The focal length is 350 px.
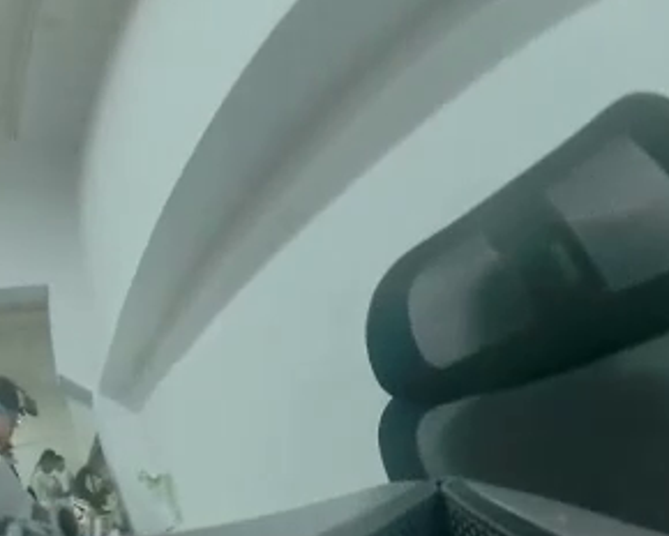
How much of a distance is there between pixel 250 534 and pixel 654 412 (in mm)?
304

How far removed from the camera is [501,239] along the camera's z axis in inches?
12.02

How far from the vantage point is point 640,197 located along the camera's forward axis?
0.18 metres

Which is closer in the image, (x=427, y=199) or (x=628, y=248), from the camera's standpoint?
(x=628, y=248)

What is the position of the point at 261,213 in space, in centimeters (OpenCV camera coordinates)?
(-14.7, -10.9, 73.6)

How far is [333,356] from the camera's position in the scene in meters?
0.58

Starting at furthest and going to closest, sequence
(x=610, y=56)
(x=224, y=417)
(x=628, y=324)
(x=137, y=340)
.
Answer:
(x=137, y=340)
(x=224, y=417)
(x=610, y=56)
(x=628, y=324)

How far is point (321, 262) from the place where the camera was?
603mm

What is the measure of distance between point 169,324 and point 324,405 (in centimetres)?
76.3

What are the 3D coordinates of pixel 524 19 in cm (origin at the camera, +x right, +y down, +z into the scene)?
(20.9, -31.9, 34.9)

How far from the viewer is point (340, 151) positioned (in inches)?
22.60

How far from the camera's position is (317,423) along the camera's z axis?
0.62 metres

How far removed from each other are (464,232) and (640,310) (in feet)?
0.61

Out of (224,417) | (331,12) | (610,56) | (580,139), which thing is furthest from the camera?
(224,417)

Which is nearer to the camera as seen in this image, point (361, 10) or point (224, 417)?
point (361, 10)

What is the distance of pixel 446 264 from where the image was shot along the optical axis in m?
0.35

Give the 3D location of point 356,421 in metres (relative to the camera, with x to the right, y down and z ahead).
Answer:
(0.027, 0.251, 0.547)

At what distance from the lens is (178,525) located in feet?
4.66

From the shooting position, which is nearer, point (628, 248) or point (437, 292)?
point (628, 248)

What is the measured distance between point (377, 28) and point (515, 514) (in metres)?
0.58

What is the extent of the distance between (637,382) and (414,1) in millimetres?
549

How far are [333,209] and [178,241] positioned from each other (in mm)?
434

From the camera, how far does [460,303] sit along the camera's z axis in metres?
0.33
